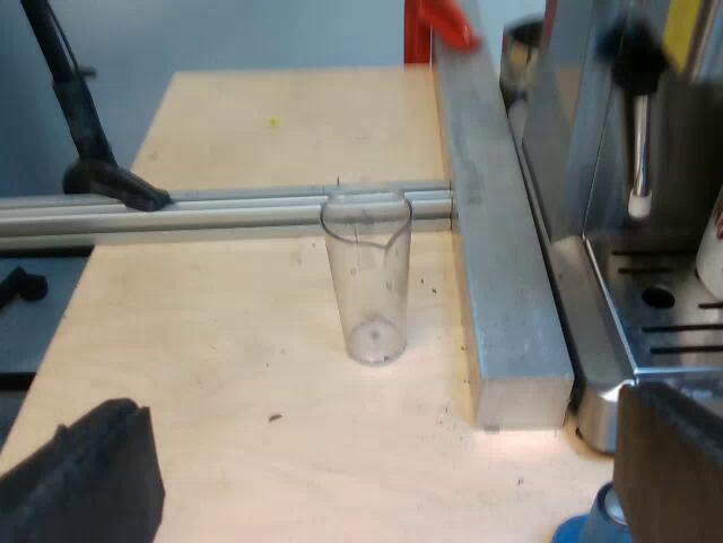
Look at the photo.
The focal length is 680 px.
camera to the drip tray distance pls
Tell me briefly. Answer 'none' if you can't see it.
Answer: It's 0.366m away.
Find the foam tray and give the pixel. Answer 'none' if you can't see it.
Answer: none
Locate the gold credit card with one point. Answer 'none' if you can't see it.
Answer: none
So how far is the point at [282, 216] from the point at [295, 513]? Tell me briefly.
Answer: roughly 0.236m
